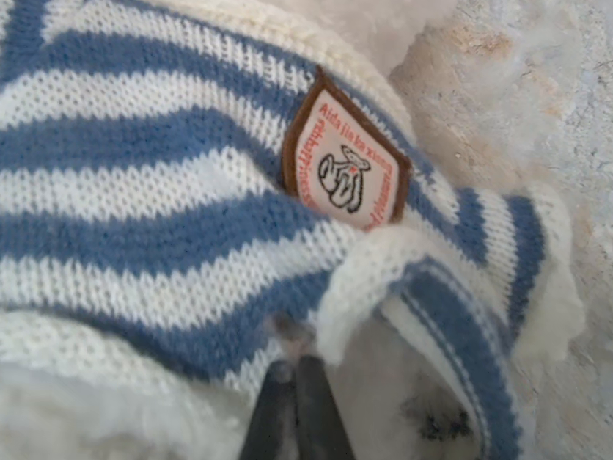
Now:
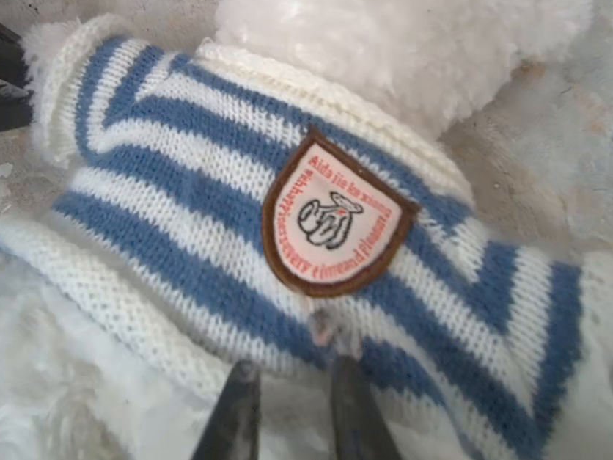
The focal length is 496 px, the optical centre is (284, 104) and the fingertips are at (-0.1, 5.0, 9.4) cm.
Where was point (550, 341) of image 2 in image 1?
[519, 263]
